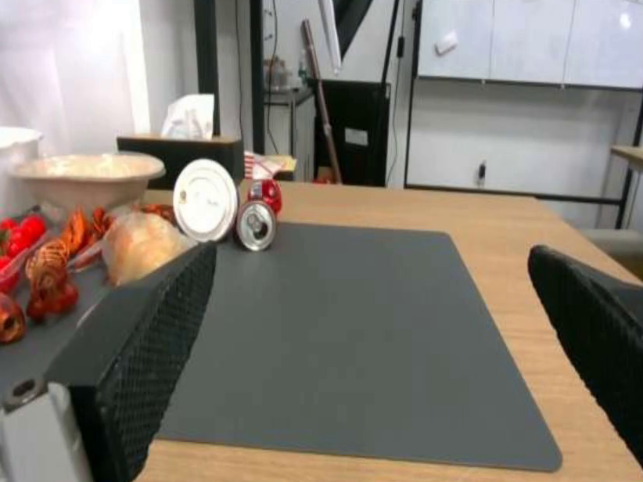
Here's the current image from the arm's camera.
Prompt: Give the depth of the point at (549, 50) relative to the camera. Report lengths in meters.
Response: roughly 2.311 m

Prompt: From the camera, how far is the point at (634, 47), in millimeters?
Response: roughly 2263 mm

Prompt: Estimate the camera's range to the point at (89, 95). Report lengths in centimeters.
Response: roughly 81.0 cm

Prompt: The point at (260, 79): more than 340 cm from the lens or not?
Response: no

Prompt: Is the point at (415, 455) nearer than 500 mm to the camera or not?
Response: yes

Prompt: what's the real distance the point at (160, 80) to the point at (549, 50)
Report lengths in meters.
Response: roughly 2.384 m

